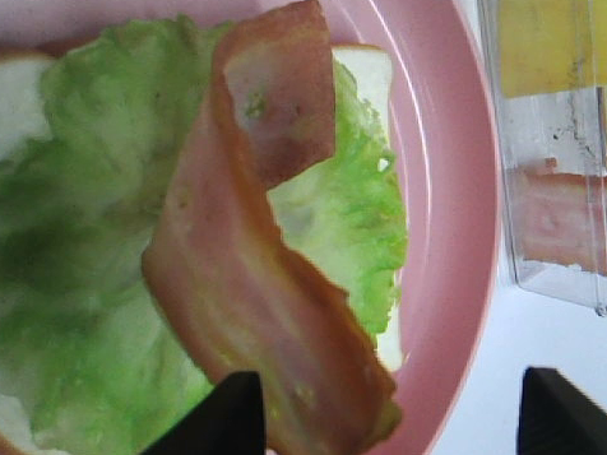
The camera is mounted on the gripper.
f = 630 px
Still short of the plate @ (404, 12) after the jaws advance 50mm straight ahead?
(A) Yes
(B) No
A
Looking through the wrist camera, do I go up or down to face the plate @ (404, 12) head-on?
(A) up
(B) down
A
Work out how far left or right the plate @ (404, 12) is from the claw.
7mm right
